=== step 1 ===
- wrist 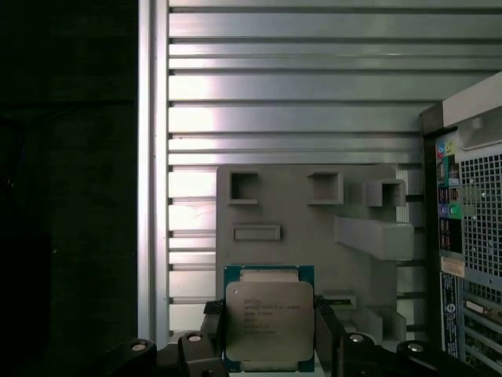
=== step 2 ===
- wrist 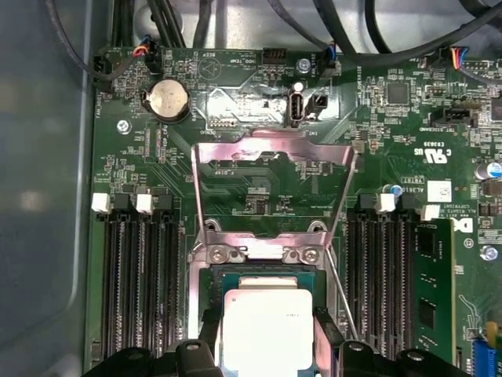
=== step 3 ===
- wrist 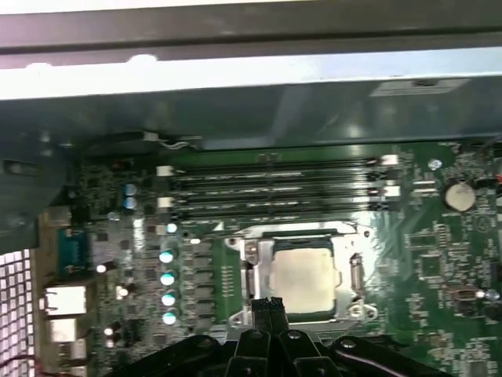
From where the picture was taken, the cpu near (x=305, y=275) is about 20.9 centimeters away.
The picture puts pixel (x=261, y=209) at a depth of 21.7 centimeters.
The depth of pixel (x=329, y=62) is 6.9 centimeters.
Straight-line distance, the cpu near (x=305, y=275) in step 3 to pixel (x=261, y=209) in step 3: 5.3 centimeters.
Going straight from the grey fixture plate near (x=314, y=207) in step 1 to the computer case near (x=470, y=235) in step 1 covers 16.3 centimeters.
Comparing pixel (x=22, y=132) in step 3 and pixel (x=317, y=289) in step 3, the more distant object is pixel (x=317, y=289) in step 3.
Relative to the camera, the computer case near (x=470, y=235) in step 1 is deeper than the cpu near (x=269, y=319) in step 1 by 16.8 centimeters.
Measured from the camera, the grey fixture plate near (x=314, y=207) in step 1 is 37.4 centimeters away.
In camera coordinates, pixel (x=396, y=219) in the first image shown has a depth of 38.1 centimeters.
